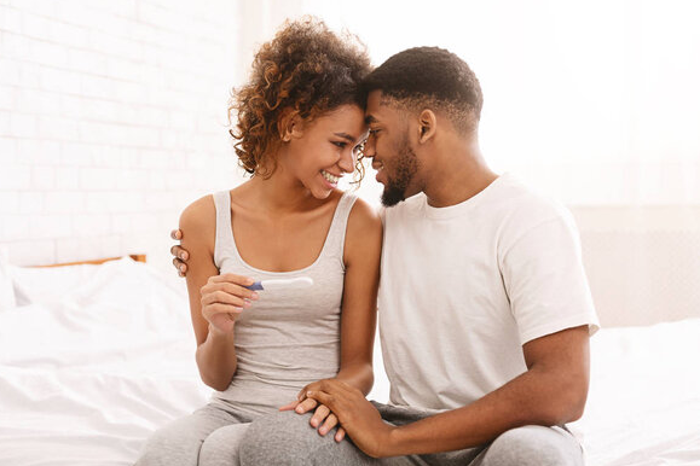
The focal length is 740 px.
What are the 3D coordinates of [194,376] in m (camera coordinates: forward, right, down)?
(1.87, -0.39, 0.36)

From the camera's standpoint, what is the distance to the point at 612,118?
3200mm

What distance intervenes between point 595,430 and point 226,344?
0.80 metres

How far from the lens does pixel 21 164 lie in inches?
95.9

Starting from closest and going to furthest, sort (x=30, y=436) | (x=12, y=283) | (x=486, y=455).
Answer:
(x=486, y=455), (x=30, y=436), (x=12, y=283)

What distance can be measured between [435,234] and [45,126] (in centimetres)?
172

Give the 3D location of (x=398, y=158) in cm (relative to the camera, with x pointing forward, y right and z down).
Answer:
(141, 9, -14)

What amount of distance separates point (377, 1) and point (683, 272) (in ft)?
6.03

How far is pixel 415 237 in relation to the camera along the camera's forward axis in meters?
1.38

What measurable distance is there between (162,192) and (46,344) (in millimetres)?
1244

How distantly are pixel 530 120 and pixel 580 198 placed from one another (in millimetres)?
415

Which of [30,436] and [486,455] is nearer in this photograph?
[486,455]

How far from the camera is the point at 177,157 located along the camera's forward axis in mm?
3209

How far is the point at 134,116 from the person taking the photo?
115 inches

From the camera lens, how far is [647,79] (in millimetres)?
3136

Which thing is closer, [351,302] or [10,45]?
[351,302]

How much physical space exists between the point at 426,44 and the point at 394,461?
8.43ft

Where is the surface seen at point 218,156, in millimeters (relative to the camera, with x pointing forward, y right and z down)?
(3521, -626, -365)

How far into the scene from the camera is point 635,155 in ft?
10.4

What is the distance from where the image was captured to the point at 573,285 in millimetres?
1150

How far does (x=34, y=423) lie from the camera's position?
5.01 feet

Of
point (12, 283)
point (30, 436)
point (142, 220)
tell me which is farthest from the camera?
point (142, 220)

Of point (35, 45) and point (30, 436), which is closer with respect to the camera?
point (30, 436)
